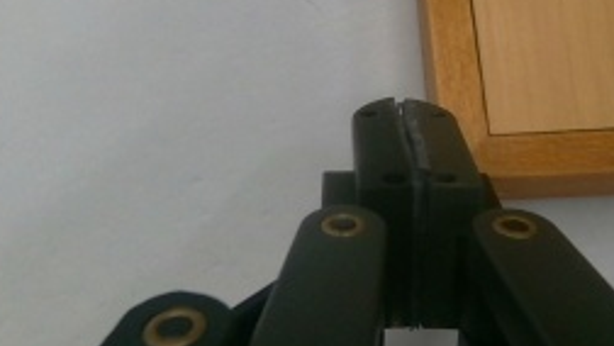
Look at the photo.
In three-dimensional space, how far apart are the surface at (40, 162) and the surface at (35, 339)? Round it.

Roughly 4 cm.

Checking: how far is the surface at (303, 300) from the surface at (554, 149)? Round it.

Roughly 8 cm.

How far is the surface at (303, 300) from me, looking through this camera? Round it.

Roughly 6 cm.

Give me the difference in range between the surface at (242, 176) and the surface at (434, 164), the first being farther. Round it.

Roughly 4 cm.

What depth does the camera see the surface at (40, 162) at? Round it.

Roughly 13 cm.

